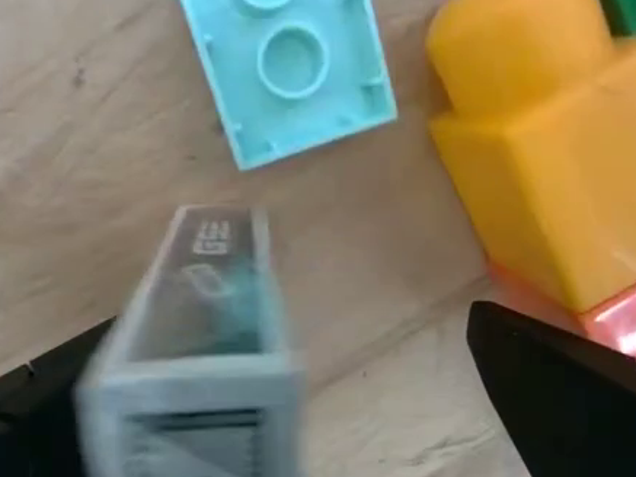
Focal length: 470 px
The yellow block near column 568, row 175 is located 61 mm from the end effector's fingertips.
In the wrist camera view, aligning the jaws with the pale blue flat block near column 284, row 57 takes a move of 6 mm left and 57 mm up.
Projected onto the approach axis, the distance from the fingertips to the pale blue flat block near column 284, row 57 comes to 14 mm.
